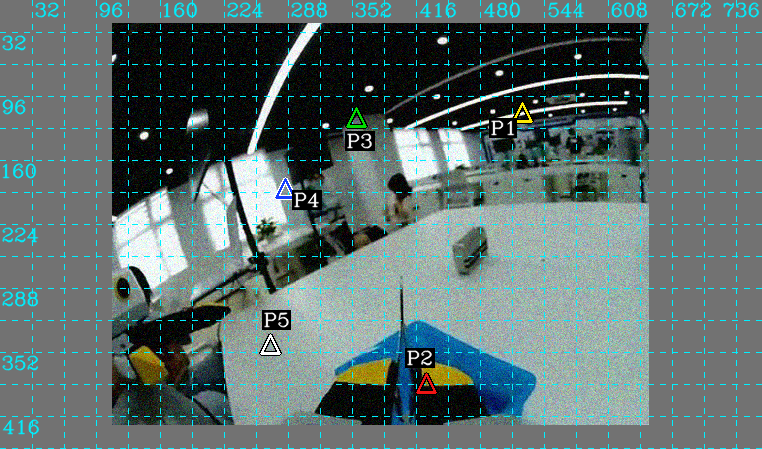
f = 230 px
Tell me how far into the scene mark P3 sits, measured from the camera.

Around 4.15 metres.

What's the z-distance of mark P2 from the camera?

Around 0.07 metres.

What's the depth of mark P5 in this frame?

Around 0.38 metres.

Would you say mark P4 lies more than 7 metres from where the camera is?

No.

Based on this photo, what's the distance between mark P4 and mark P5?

Around 4.42 metres.

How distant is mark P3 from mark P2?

Around 4.65 metres.

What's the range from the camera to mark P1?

Around 4.62 metres.

